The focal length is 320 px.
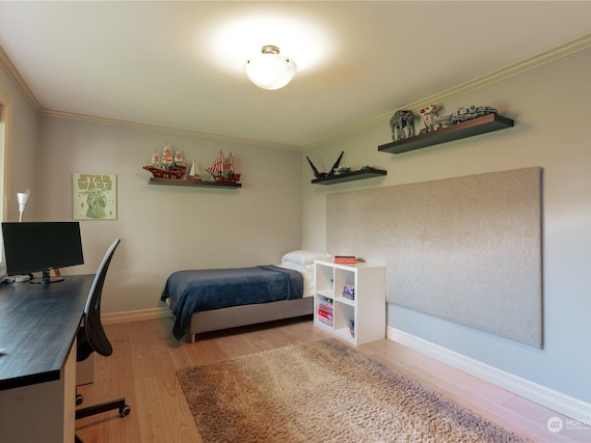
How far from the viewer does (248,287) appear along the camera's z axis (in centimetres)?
333

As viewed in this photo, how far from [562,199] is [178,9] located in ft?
8.55

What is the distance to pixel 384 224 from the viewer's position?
130 inches

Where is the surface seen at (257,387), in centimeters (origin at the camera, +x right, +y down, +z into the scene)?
(-27, 118, 224)

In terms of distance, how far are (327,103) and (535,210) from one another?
1.92 metres

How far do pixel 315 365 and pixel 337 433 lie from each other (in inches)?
32.3

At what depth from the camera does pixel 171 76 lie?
2467mm

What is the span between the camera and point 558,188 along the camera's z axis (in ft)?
6.87

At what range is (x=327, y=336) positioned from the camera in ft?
10.8

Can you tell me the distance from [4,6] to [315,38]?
1.72 m

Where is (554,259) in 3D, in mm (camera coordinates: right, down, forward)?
(1703, 253, 2101)

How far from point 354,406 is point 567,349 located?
1408 millimetres

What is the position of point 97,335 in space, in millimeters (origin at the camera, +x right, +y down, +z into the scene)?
(-1068, 615, 1684)

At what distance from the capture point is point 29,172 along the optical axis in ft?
9.76

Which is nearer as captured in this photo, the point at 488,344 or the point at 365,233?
the point at 488,344

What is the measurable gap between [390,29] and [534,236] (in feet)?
5.45

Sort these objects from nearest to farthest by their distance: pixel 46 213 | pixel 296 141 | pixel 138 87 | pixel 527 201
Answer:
1. pixel 527 201
2. pixel 138 87
3. pixel 46 213
4. pixel 296 141

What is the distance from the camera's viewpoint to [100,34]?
1.94m

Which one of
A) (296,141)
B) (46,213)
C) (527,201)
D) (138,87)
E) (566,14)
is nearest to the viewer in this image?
(566,14)

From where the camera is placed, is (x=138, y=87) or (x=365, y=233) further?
(x=365, y=233)

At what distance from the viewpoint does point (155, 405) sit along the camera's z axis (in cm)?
202

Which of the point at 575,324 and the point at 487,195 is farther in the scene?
the point at 487,195

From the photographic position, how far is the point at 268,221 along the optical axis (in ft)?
14.9
